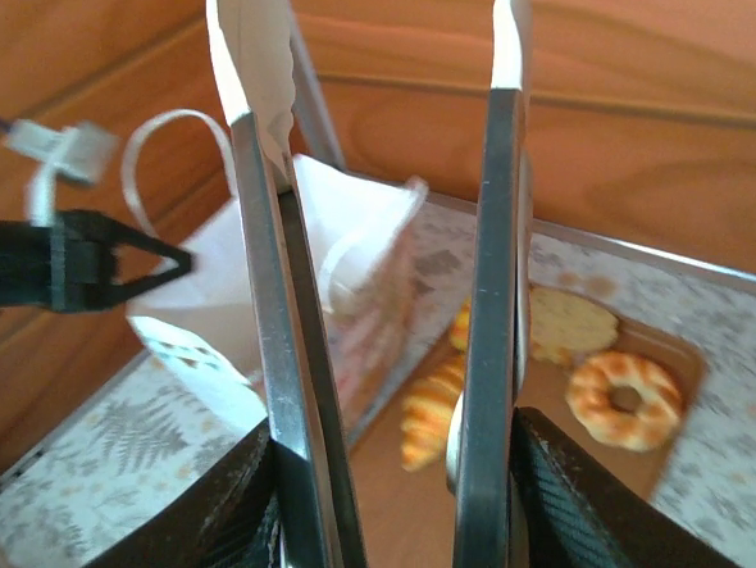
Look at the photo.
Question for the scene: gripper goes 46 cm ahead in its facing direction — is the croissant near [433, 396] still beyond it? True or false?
false
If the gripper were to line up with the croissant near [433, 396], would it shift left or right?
right
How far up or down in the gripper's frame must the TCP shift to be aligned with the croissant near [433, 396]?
28.2 cm down
